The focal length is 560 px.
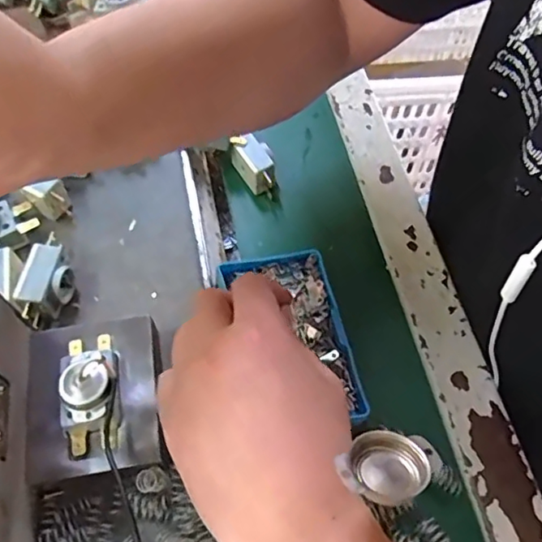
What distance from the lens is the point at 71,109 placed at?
172 millimetres

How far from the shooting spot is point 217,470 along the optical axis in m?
0.22

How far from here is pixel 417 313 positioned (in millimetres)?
376

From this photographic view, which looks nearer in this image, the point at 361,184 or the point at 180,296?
the point at 180,296

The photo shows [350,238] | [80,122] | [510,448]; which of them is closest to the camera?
[80,122]

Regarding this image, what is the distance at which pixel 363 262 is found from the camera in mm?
395

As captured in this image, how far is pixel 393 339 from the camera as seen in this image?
36.9 centimetres

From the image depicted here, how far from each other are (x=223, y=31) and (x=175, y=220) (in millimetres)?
159

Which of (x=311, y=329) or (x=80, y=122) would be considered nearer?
(x=80, y=122)

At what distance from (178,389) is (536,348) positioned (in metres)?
0.20

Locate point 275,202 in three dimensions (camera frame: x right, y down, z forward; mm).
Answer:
(3, -52, 421)

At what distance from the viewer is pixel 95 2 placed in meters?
0.42

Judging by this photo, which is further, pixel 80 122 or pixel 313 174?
pixel 313 174

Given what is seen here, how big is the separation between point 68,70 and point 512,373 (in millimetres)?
289

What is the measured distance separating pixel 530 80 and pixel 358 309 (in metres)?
0.17

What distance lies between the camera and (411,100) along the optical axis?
27.44 inches

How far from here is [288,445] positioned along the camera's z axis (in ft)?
0.71

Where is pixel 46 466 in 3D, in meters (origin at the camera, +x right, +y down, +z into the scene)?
(-0.109, 0.095, 0.275)

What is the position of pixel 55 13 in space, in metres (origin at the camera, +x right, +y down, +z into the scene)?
(-0.164, -0.196, 0.427)

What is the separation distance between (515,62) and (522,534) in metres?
0.26

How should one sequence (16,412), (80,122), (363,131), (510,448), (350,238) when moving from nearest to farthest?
(80,122) → (16,412) → (510,448) → (350,238) → (363,131)

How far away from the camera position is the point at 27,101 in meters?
0.15

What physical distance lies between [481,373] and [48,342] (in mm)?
260
